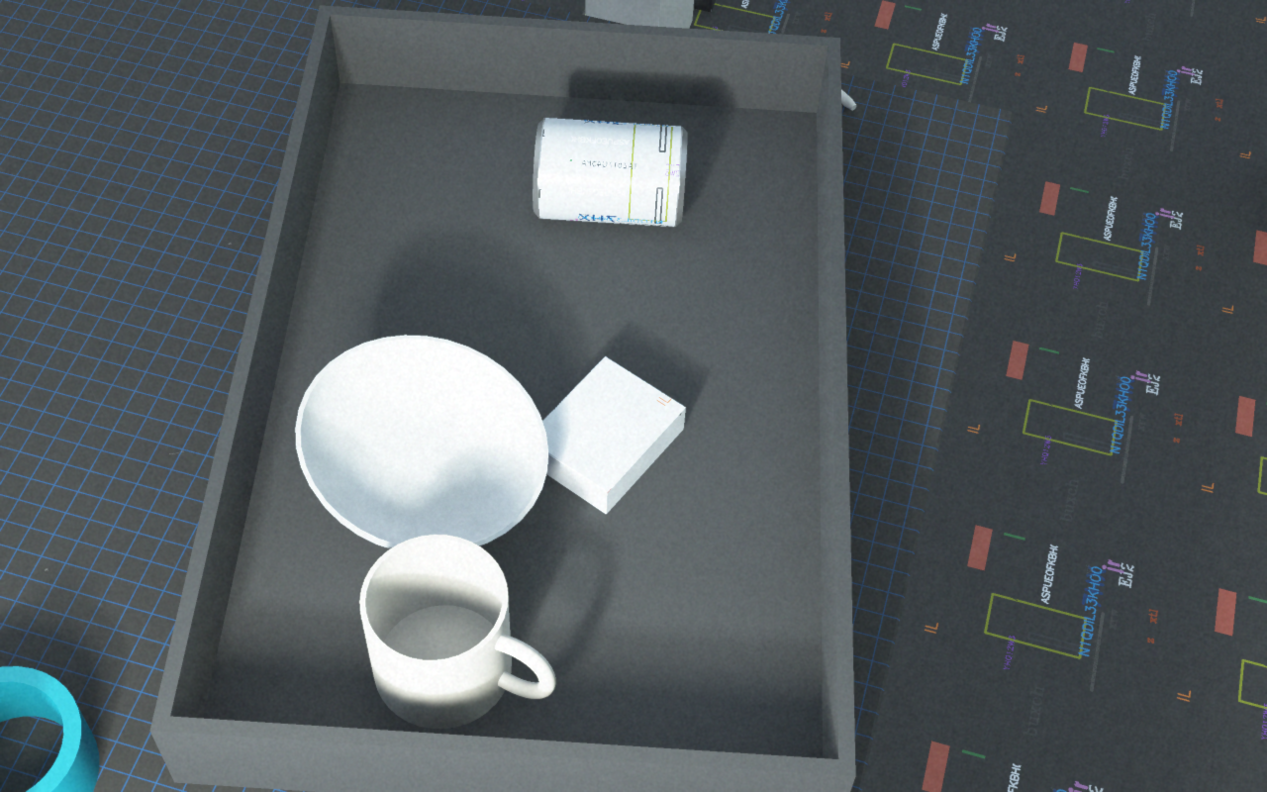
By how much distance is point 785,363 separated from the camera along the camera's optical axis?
1.226m

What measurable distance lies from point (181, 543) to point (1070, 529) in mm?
1409

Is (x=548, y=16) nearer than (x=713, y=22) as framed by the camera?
Yes

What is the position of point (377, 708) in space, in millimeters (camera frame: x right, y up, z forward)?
(-158, -193, 1063)

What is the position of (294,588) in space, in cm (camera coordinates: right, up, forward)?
(-21.9, -12.4, 110.9)

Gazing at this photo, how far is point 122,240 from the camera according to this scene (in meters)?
1.275

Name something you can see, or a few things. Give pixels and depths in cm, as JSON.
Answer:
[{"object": "can", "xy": [610, 171], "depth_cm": 123.9}, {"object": "mug", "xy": [443, 621], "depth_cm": 109.4}]

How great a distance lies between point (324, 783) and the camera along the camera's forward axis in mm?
1022

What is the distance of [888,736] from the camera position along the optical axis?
6.765 ft

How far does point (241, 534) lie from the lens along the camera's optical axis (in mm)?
1126

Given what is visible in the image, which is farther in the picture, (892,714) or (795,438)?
(892,714)

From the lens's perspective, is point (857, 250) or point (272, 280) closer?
point (272, 280)

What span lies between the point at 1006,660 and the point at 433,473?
47.05 inches

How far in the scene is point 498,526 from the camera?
3.582ft

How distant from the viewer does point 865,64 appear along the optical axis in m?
2.721

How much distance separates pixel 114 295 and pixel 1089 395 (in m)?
1.503

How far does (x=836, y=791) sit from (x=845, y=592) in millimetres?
120

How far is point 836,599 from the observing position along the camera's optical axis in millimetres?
1036
